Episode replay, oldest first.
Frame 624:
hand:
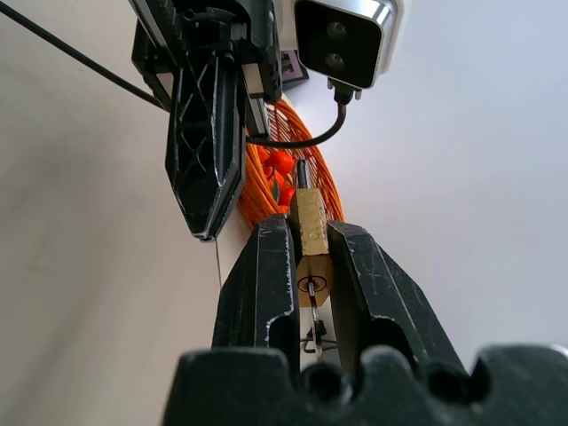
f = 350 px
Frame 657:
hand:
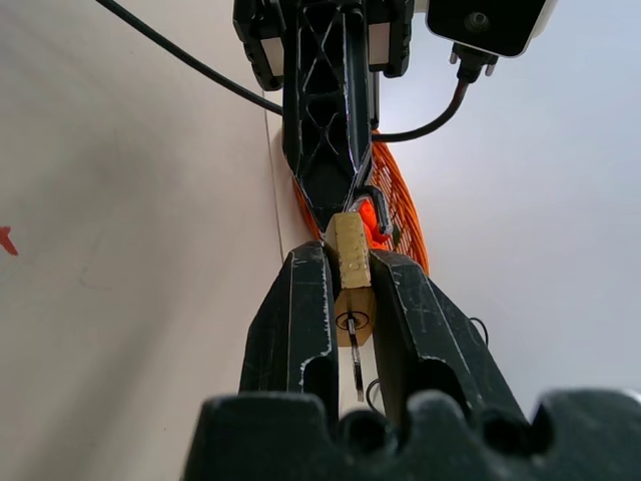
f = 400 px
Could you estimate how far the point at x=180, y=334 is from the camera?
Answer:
22.9 cm
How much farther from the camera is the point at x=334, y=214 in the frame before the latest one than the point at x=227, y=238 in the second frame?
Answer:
27.9 cm
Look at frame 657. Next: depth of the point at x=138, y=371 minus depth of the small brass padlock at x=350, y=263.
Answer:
11.0 cm
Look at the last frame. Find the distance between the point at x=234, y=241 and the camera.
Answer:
30.8 cm
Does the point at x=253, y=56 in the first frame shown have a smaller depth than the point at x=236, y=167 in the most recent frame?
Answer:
yes
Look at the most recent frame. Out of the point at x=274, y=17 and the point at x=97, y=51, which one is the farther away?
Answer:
the point at x=97, y=51
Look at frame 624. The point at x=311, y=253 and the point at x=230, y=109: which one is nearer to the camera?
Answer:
the point at x=311, y=253
